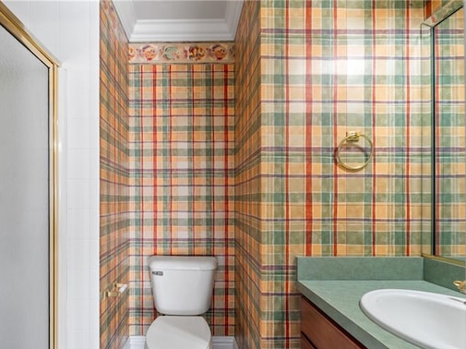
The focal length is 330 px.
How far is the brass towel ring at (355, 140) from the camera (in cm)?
145.9
